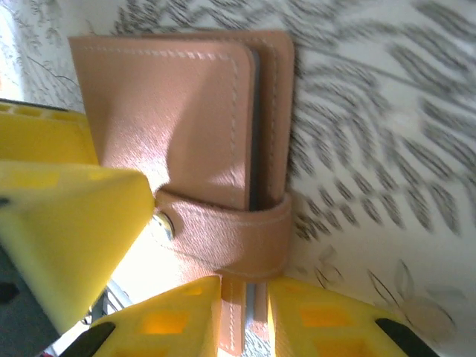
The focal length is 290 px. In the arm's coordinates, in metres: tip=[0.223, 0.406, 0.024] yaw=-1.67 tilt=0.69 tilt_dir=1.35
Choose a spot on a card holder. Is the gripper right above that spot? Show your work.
Card holder: at (169, 100)
Where the gripper would land: (243, 288)
Gap right in the picture: about -0.020 m
Gap up in the picture: about 0.058 m
Picture right, in the arm's axes = (cos(yaw), sin(yaw)) = (cos(-1.67), sin(-1.67)) = (-0.099, -0.995)
Picture up, in the arm's axes = (-sin(yaw), cos(yaw)) = (0.995, -0.099)
Move = gap right * picture right + gap up * picture up = -0.020 * (-0.099, -0.995) + 0.058 * (0.995, -0.099) = (0.060, 0.014) m
New position = tip + move = (0.223, 0.406) + (0.060, 0.014) = (0.283, 0.420) m
Length of the move = sqrt(0.060^2 + 0.014^2) = 0.062 m
Lined up (within 0.02 m)? 0.062 >= 0.02, so no
